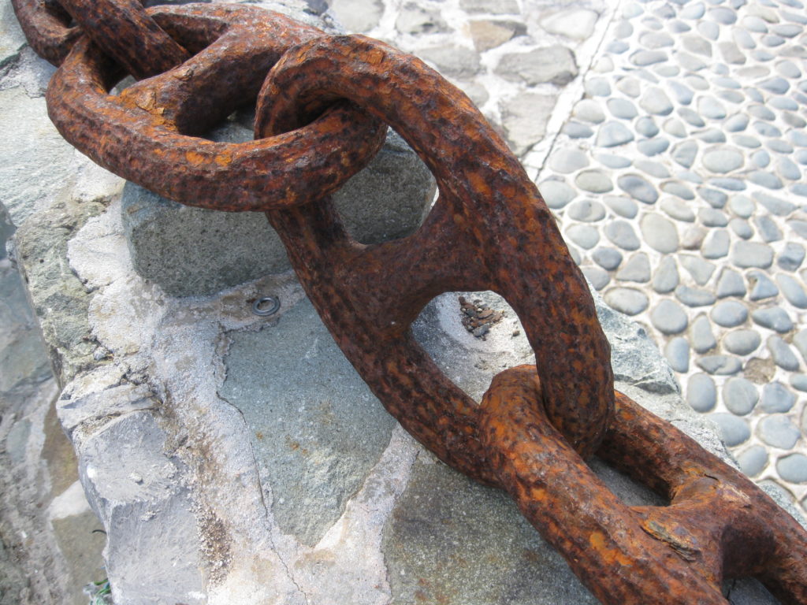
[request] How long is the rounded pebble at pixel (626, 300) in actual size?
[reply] 0.07 metres
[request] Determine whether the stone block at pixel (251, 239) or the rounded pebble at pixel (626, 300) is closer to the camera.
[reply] The stone block
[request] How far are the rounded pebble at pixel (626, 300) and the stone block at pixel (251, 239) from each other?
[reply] 0.69 metres
